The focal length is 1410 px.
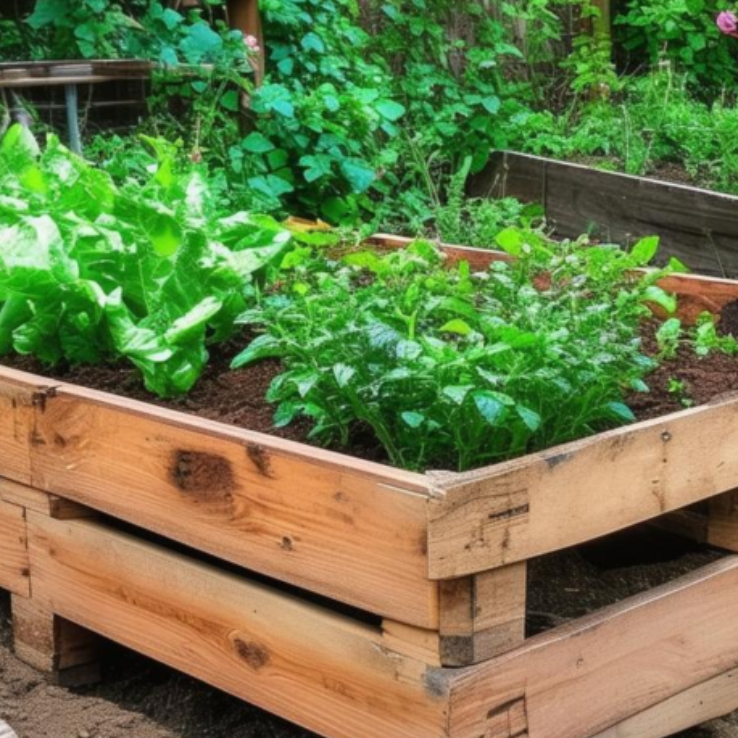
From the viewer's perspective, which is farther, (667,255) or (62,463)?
(667,255)

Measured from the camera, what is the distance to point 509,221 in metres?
6.19

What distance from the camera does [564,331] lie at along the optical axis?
255 centimetres

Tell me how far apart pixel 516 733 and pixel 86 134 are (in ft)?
14.9

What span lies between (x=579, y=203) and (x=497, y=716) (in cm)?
468

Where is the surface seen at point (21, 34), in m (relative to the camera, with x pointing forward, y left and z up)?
(6.06, 1.50, 1.44)

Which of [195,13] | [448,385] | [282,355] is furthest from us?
[195,13]

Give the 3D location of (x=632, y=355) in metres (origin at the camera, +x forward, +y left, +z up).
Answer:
(2.67, -0.50, 0.03)

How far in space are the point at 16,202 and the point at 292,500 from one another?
1.47 meters

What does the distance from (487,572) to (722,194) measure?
411 centimetres

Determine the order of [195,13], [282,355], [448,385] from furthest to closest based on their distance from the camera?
[195,13] → [282,355] → [448,385]

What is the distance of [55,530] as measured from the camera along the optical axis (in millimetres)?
2946

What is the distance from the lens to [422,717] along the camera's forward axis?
7.36 feet

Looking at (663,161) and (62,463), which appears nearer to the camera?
(62,463)

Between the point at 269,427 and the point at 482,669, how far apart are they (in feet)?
2.44

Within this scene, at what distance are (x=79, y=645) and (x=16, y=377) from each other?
581 mm

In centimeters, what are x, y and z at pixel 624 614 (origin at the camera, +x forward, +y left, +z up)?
(246, -44, -43)

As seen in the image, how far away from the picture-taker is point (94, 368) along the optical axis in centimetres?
322

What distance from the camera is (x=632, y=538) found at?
10.3 ft

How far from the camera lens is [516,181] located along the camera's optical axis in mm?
7196

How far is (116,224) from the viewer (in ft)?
10.6

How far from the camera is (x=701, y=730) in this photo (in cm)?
271

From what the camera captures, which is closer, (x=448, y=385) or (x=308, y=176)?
(x=448, y=385)
